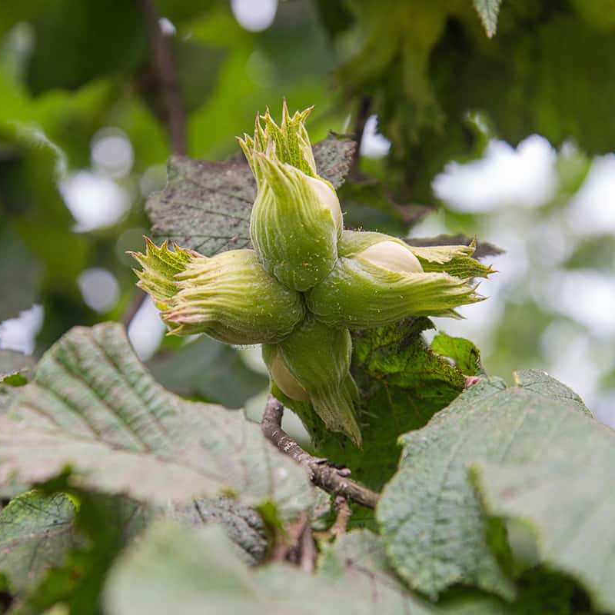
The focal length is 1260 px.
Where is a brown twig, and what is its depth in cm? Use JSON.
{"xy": [312, 462], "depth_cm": 25.1}
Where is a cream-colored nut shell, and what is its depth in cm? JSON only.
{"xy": [391, 257], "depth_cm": 25.3}
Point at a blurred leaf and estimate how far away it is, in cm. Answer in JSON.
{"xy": [131, 434], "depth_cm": 21.8}
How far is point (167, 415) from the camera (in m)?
0.221
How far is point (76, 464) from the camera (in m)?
0.208
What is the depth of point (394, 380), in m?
0.282
